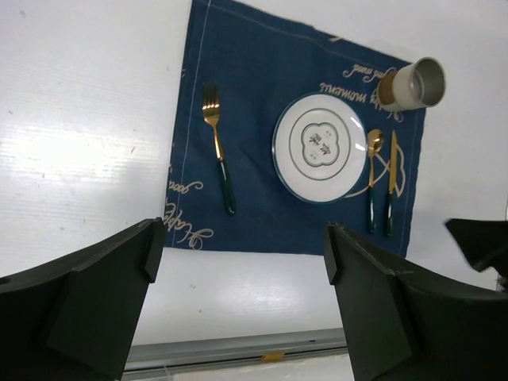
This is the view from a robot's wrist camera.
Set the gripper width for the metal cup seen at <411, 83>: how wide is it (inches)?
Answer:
I'd say 2.7 in.
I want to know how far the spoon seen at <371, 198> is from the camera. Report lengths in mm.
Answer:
Looks like 557 mm.
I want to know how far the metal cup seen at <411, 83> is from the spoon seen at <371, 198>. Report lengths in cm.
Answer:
Looks like 19.9 cm.
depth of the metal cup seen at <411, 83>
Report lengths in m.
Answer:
Somewhere near 0.478 m.
